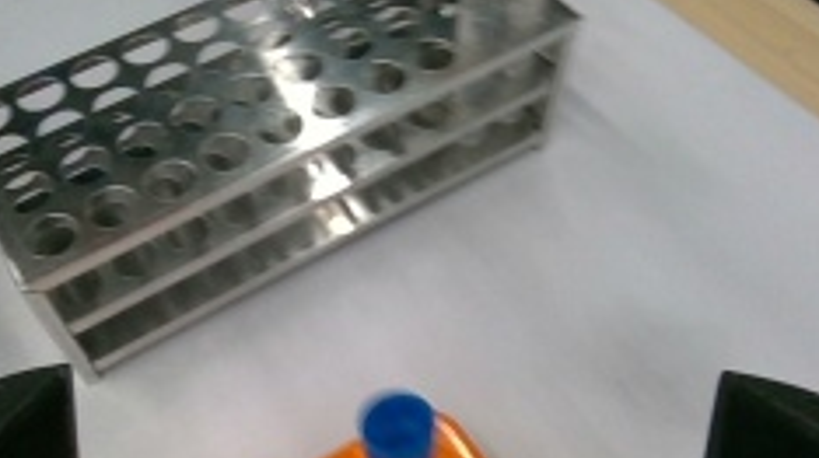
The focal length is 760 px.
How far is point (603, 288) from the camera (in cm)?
32.7
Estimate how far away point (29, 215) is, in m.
0.272
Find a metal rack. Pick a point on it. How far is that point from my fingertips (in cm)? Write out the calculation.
Where the fingertips would meet: pixel (371, 390), depth ~ 11.2 cm
Metal rack: pixel (183, 162), depth ~ 28.0 cm
Forward = object depth - fingertip depth = 28.0 - 11.2 = 16.8 cm
Right of the fingertips ~ -5.6 cm
Down from the fingertips ~ -7.4 cm
Total distance = sqrt(forward**2 + right**2 + down**2) = sqrt(16.8**2 + (-5.6)**2 + (-7.4)**2) = 19.2 cm
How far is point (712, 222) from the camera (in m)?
0.341
